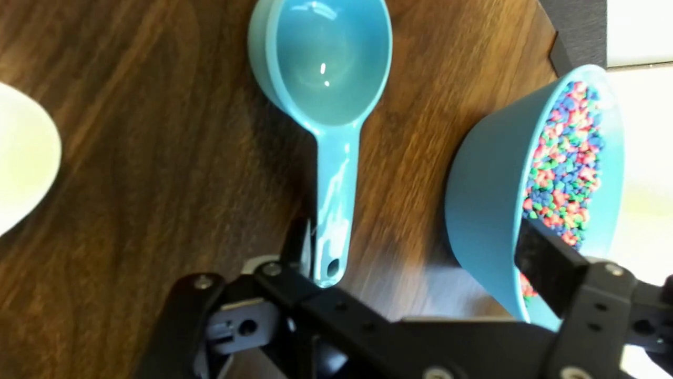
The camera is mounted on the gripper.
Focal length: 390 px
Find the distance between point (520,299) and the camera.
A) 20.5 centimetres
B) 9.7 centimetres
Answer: A)
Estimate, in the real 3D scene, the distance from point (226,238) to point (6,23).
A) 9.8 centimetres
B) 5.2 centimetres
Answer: A)
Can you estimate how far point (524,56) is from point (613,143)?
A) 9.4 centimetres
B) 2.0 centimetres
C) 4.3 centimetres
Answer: A)
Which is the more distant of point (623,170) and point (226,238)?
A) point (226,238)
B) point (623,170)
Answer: B)
